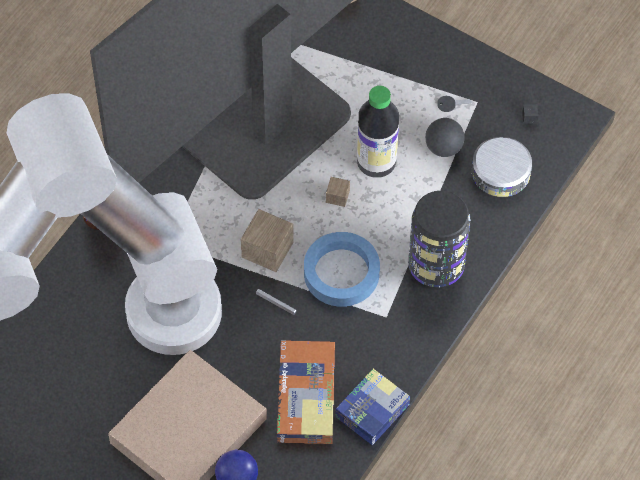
[INFO] the ball @ (444, 137) camera depth (metres): 3.12
[INFO] width of the ball @ (444, 137) (metres): 0.06
[INFO] grip width for the block @ (267, 240) (metres): 0.07
[INFO] the block @ (267, 240) range from camera (metres): 3.03
